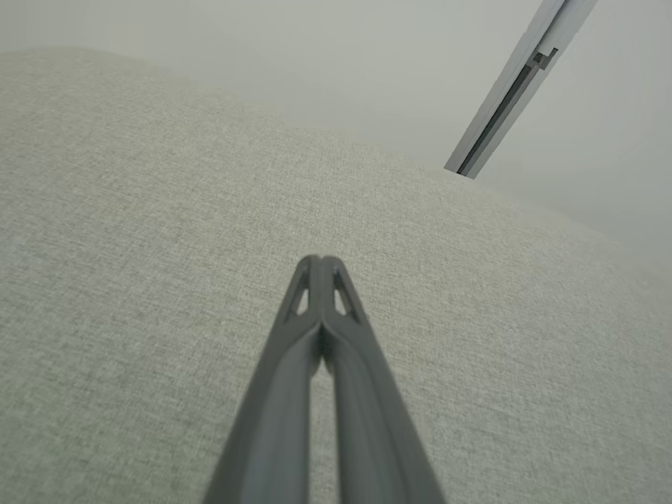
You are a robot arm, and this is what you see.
So how far away from us is pixel [16, 66] in this picture? Approx. 0.293 meters.
Which has the larger depth value, pixel [461, 20] or pixel [572, 222]? Pixel [461, 20].
In this picture, how far from the camera is pixel [108, 67]? Approx. 0.341 meters.
Distance between pixel [461, 20] and pixel [108, 67] please Approx. 0.511 meters.
What's the distance to pixel [622, 365] from the camera position? Approx. 0.236 meters.
depth from camera for pixel [400, 132] Approx. 0.686 meters.
Give me the depth of pixel [119, 248]. Approx. 0.180 meters.
